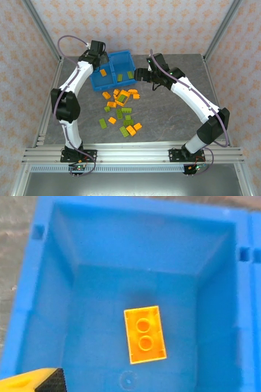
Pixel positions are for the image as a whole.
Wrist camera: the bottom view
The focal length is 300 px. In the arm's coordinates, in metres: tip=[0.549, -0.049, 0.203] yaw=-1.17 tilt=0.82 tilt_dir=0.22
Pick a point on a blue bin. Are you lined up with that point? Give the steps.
Blue bin: pixel (245, 287)
Going straight down, the gripper lands at: (133, 383)
Gap right in the image ~ 0.069 m
Gap up in the image ~ 0.061 m
Image right, in the arm's axes = (cos(yaw), sin(yaw)) = (cos(-1.17), sin(-1.17)) = (0.390, -0.921)
Image up, in the arm's axes = (-sin(yaw), cos(yaw)) = (0.921, 0.390)
Move = gap right * image right + gap up * image up = 0.069 * (0.390, -0.921) + 0.061 * (0.921, 0.390) = (0.083, -0.040) m
Target = tip + move = (0.549, -0.049) + (0.083, -0.040) = (0.632, -0.089) m
Length of the move = sqrt(0.083**2 + (-0.040)**2) = 0.092 m
Lined up (within 0.02 m)? 0.092 >= 0.02, so no
